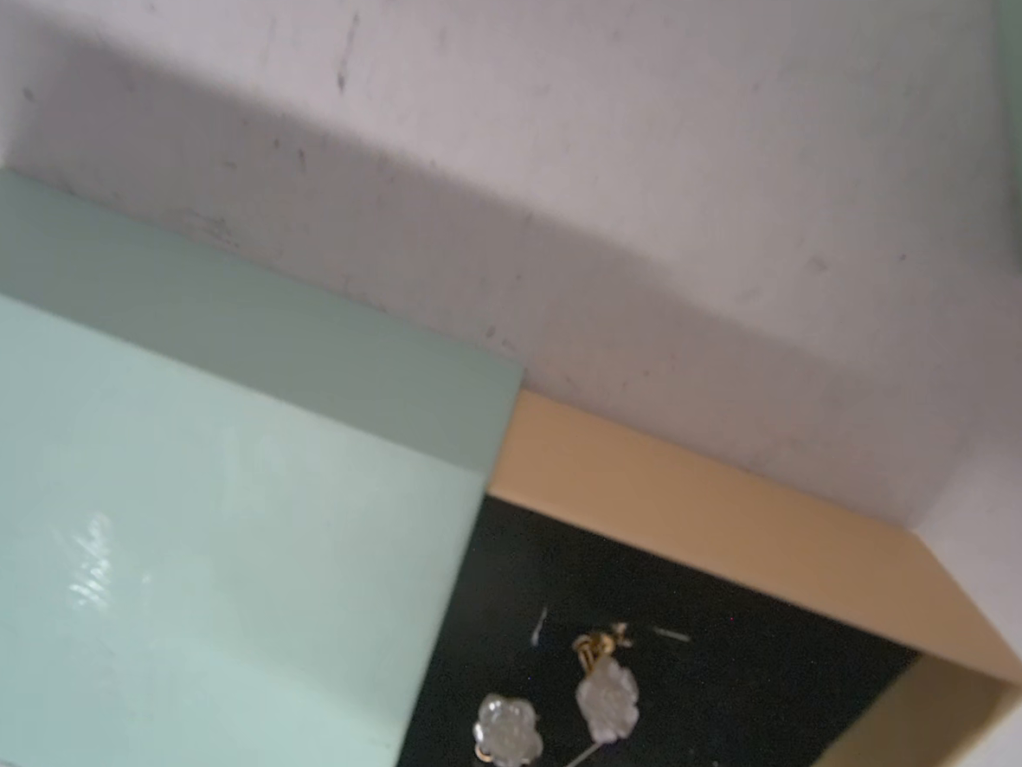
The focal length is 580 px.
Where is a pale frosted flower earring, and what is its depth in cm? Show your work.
Pixel: (506, 733)
Endpoints: (473, 732), (537, 732)
Span in pixels = 537 − 473 = 64 px
Actual span ≈ 1.2 cm
Distance from the camera = focal length × actual span / span in pixels = 580 × 1.2 / 64 = 10.9 cm
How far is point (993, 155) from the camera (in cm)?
7.3
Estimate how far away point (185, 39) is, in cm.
8.1
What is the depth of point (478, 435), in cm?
7.4
